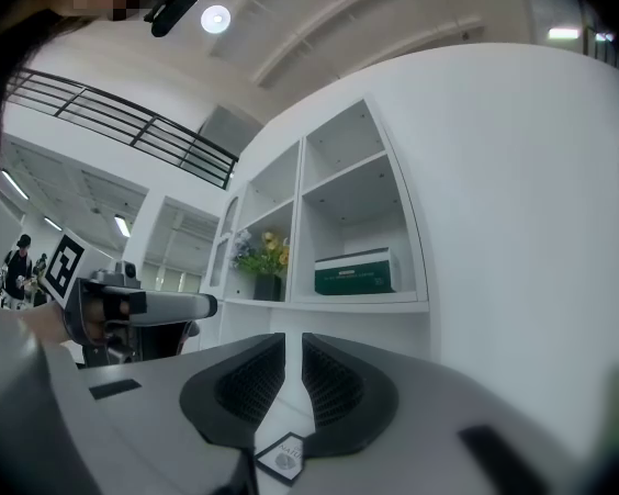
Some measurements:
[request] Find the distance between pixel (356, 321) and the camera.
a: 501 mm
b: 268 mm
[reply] a
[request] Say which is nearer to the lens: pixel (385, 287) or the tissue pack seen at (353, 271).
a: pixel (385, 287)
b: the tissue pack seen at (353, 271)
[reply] a
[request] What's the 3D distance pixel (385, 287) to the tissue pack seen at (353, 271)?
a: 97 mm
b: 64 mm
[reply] b
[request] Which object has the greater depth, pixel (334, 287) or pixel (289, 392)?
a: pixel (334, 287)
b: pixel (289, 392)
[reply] b
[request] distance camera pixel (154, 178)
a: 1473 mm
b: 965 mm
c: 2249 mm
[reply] a
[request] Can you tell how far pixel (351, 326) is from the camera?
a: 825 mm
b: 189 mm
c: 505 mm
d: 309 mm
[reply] c
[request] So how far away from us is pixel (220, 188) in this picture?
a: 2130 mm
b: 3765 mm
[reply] a
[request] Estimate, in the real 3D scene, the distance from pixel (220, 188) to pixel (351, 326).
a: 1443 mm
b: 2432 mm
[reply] b
